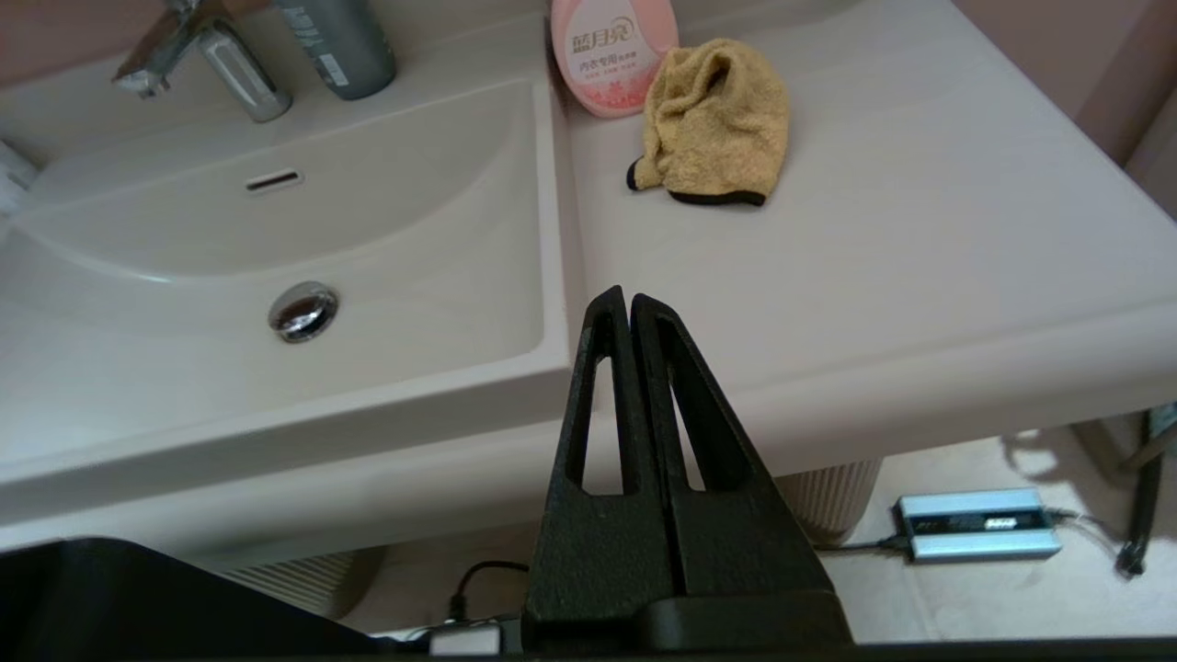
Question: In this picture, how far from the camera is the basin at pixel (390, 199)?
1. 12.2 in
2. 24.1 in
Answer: 2

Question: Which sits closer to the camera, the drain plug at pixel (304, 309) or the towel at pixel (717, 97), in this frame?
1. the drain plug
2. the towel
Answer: 2

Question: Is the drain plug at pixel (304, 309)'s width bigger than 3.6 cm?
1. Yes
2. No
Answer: 1

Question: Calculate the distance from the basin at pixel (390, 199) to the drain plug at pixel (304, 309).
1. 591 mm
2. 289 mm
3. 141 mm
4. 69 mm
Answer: 3

